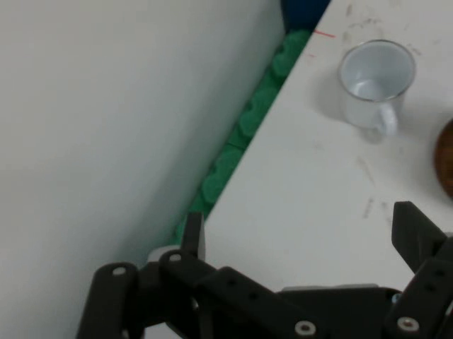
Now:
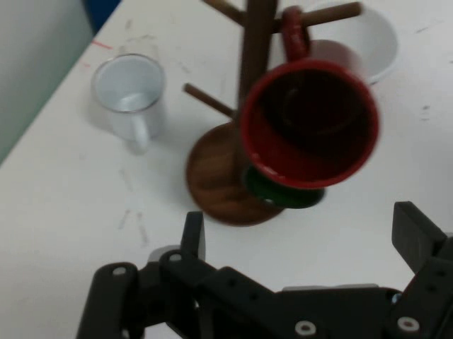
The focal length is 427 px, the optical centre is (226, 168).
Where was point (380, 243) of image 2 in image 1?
out of view
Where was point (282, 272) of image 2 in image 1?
out of view
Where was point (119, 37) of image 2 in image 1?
[342, 23]
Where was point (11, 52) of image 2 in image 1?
[228, 48]
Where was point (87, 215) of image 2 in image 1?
[329, 203]
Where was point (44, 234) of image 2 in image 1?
[291, 219]
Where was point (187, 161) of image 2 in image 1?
[434, 149]
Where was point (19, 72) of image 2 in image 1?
[232, 67]
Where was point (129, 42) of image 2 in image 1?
[352, 28]
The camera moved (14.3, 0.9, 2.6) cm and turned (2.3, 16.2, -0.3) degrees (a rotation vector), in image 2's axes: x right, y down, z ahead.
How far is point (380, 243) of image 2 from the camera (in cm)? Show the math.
Match in image 1: out of view, so can't triangulate
Estimated depth ≈ 53.0 cm
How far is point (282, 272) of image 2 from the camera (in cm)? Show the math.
Match in image 1: out of view, so can't triangulate
Estimated depth ≈ 50.9 cm
